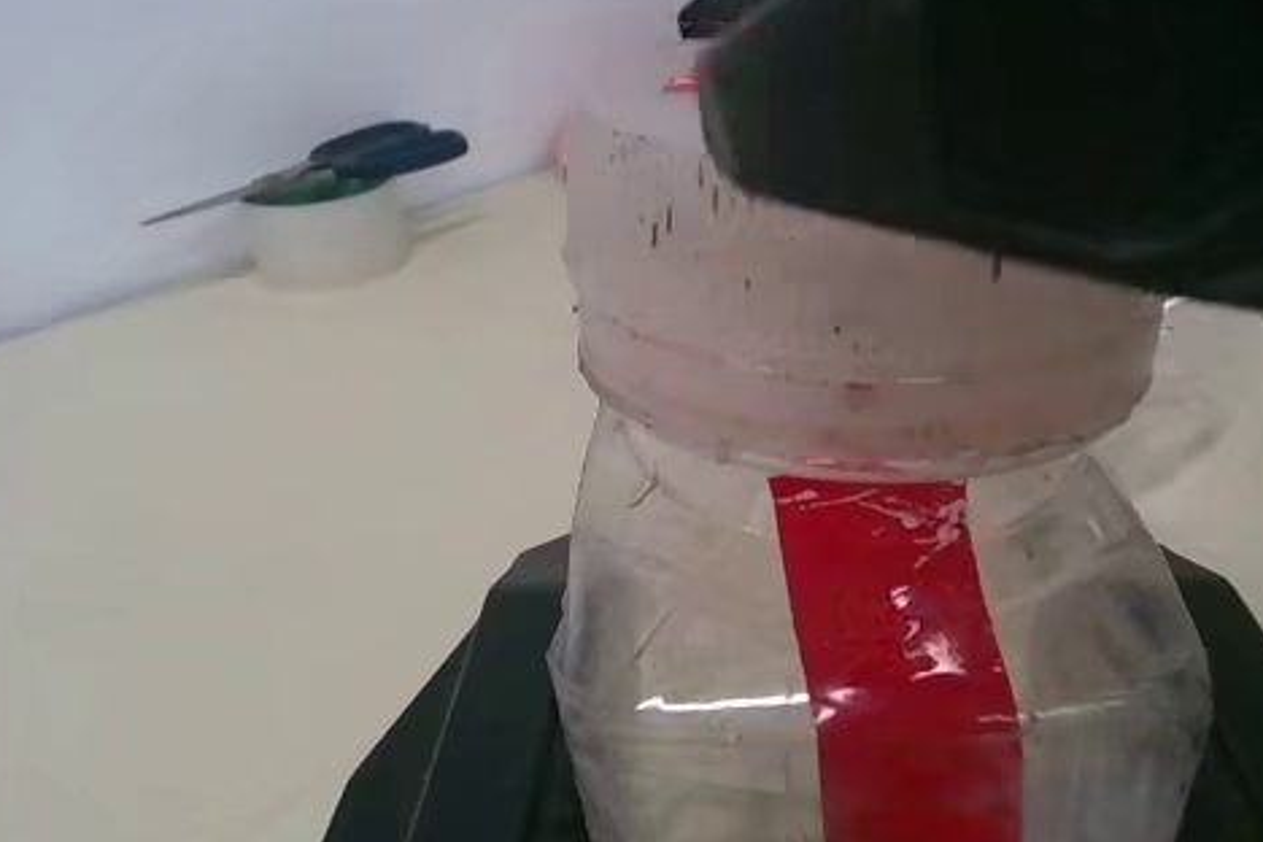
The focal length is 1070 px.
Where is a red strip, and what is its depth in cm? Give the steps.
Location: (913, 700)
Opposite edges: (825, 790), (1021, 768)
Apparent span = √((1021 - 825)² + (790 - 768)²) = 197 px
True span ≈ 1.1 cm
Distance = focal length × true span / apparent span = 1070 × 1.1 / 197 = 6.0 cm
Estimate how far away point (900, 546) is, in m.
0.061
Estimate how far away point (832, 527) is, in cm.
6.1
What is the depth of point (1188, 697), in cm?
6.1
